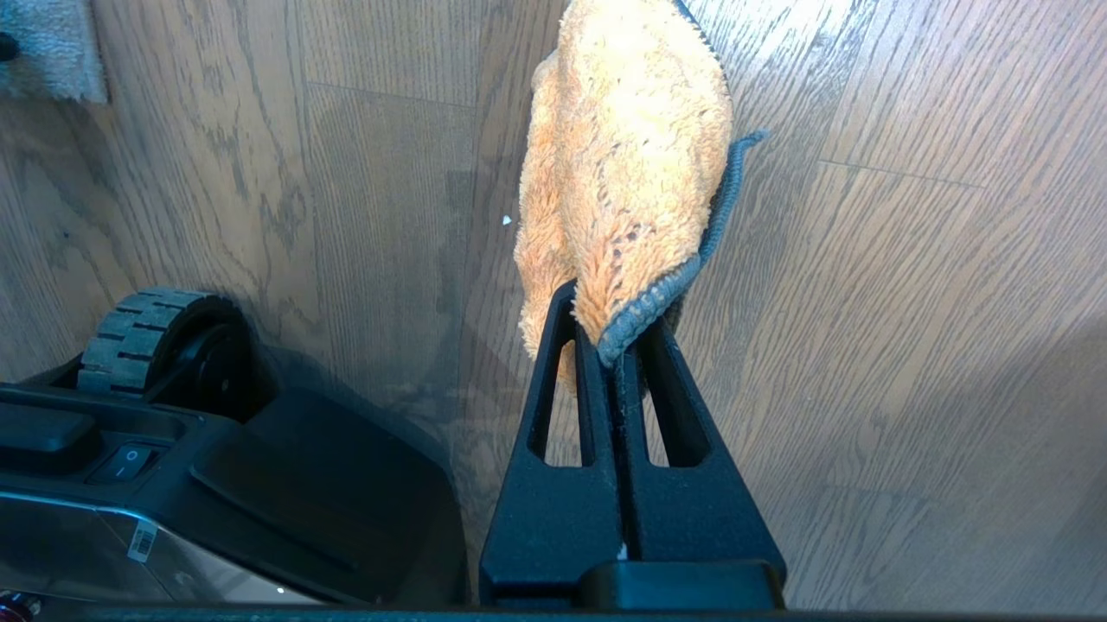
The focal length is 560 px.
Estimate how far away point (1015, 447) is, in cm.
51.7
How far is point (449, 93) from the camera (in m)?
0.406
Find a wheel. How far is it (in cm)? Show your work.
Location: (151, 325)
Edges: (126, 298), (170, 368)
Apparent span = √((170 − 126)² + (368 − 298)²) = 83 px
Physical span ≈ 6.3 cm
Depth = focal length × physical span ÷ apparent span = 560 × 6.3 ÷ 83 = 42.5 cm
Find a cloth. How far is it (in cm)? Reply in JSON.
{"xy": [55, 72], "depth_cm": 40.2}
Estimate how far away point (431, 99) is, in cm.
40.9
